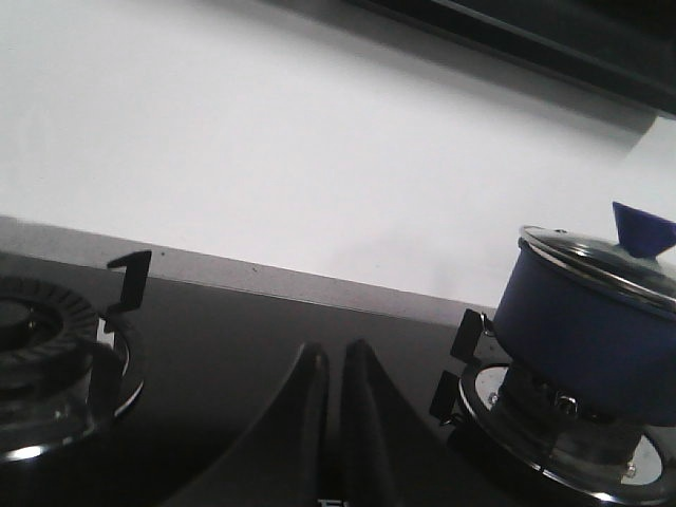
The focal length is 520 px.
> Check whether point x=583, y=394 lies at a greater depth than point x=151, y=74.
No.
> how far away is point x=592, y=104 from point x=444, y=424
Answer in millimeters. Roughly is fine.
~448 mm.
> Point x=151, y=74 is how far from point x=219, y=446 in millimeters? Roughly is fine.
~372 mm.
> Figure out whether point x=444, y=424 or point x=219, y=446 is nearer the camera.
Point x=219, y=446.
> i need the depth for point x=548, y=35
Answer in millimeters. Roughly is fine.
~537 mm.
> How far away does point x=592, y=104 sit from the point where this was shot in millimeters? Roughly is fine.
~643 mm.
